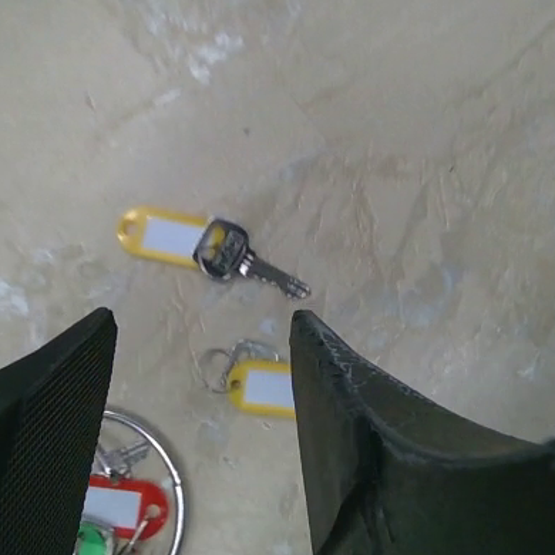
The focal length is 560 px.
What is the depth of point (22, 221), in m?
0.24
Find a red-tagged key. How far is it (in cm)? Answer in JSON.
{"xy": [120, 503], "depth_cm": 22.2}
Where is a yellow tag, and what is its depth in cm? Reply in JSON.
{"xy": [259, 382], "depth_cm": 23.4}
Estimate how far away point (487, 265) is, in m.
0.25
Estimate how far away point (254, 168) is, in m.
0.25
